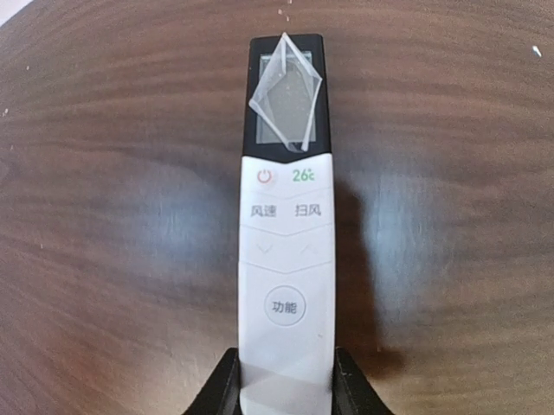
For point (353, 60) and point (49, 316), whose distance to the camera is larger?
point (49, 316)
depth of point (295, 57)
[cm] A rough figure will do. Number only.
10
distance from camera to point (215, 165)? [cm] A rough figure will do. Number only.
13
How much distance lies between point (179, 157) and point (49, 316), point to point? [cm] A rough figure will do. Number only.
15
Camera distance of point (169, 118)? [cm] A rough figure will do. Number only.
14
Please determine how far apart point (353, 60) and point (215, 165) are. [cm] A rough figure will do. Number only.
8
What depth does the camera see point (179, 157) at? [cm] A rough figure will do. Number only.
14
